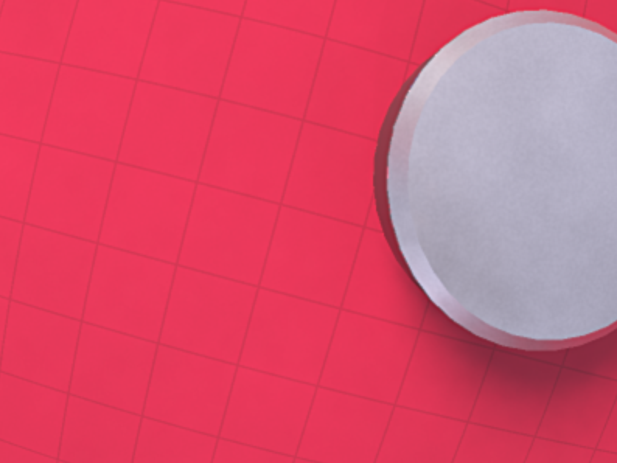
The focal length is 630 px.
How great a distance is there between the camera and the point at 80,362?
0.593 ft

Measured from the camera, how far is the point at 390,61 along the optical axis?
174 millimetres

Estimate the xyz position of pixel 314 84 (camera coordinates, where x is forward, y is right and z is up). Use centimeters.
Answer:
(17.4, 0.2, 4.1)

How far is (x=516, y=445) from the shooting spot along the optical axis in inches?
7.36

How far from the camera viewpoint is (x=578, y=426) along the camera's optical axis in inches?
7.37

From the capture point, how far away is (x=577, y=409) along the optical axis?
0.612 ft

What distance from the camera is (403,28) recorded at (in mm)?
173

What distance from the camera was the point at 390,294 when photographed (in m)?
0.181

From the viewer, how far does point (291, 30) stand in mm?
172
